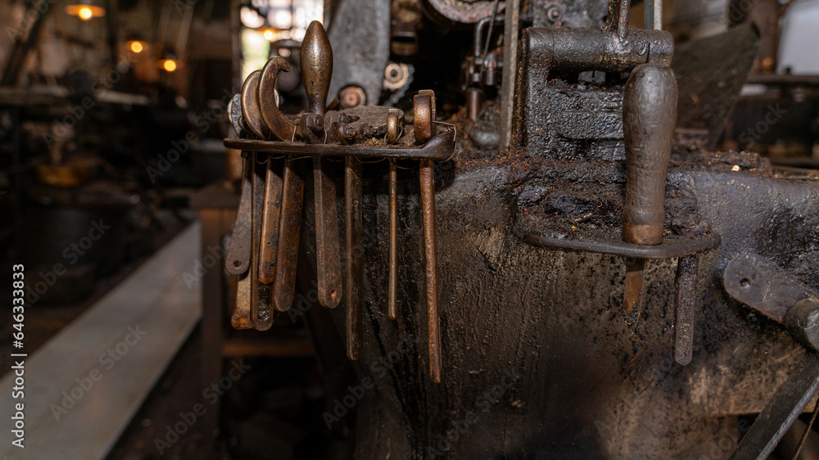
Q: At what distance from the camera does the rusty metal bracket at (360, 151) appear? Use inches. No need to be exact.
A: About 23 in
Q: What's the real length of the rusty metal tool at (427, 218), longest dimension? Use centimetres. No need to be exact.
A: About 31 cm
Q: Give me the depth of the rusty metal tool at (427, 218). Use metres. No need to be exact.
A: About 0.60 m
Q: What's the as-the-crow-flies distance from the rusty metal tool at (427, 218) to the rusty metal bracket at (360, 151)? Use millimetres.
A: About 99 mm
